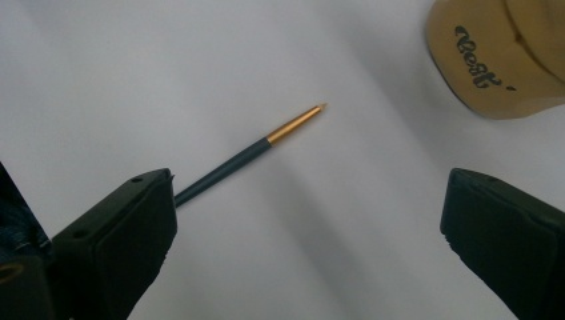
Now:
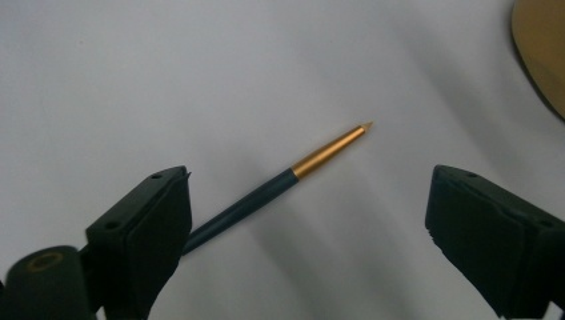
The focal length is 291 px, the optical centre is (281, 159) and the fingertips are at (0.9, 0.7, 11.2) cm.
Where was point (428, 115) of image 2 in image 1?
[368, 99]
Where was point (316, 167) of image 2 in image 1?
[285, 136]
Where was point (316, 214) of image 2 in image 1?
[289, 173]
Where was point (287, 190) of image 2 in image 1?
[263, 153]
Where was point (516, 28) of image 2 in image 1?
[430, 38]
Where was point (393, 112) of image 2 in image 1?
[342, 96]
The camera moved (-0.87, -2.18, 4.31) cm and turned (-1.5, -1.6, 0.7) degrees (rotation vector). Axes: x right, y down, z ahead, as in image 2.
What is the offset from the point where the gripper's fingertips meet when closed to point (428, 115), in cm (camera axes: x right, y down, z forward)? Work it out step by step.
In image 1: (368, 99)
Lens distortion: small
Without the rotation = (368, 99) rotated by (1.5, 1.6, -0.7) degrees = (377, 89)
Shift in x = 377 - 428 = -51 px
Pixels from centre = 377 - 281 = 96 px
Depth = (focal length * move right - pixels from centre * move ahead) / shift = (291 * (-0.87) - 96 * 4.31) / (-51) = (-253.17 - 413.76) / (-51) = -666.93 / (-51) = 13.1 cm
Right of the camera = (x - centre x) * depth / focal length = (428 - 281) * 13.1 / 291 = 6.6 cm
Down from the camera = (y - centre y) * depth / focal length = (115 - 159) * 13.1 / 291 = -2.0 cm
From the fingertips = (right, down, depth) - fingertips = (6.6, -2.0, 13.1) - (0.9, 0.7, 11.2) = (5.7, -2.7, 1.9) cm
Between the fingers? no
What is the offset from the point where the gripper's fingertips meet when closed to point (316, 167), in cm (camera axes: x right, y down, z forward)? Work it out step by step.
In image 1: (285, 136)
Lens distortion: small
Without the rotation = (285, 136) rotated by (1.5, 1.6, -0.7) degrees = (293, 128)
Shift in y = 128 - 167 = -39 px
Pixels from centre = 128 - 159 = -31 px
Depth = (focal length * move down - pixels from centre * move ahead) / shift = (291 * (-2.18) - (-31) * 4.31) / (-39) = (-634.38 - (-133.61)) / (-39) = -500.77 / (-39) = 12.8 cm
Right of the camera = (x - centre x) * depth / focal length = (316 - 281) * 12.8 / 291 = 1.5 cm
Down from the camera = (y - centre y) * depth / focal length = (167 - 159) * 12.8 / 291 = 0.4 cm
From the fingertips = (right, down, depth) - fingertips = (1.5, 0.4, 12.8) - (0.9, 0.7, 11.2) = (0.6, -0.3, 1.6) cm
Between the fingers? no
